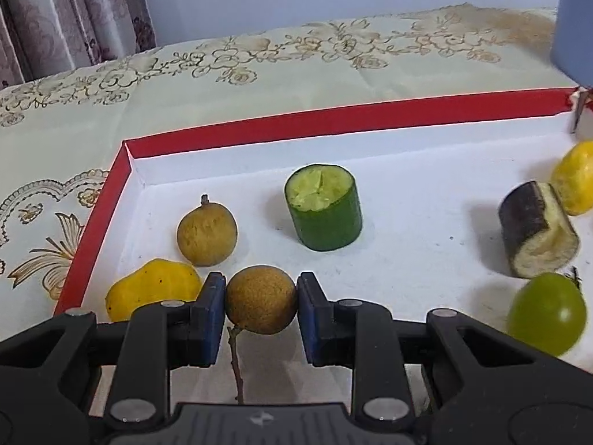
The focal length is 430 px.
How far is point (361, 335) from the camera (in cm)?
8.5
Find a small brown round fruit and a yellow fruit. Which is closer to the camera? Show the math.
Small brown round fruit: at (262, 291), depth: about 13.0 cm
Yellow fruit: at (156, 281), depth: about 17.8 cm
Comparison: 13.0 < 17.8
Closer to the camera: small brown round fruit
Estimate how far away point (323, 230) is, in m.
0.20
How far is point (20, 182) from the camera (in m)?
0.31
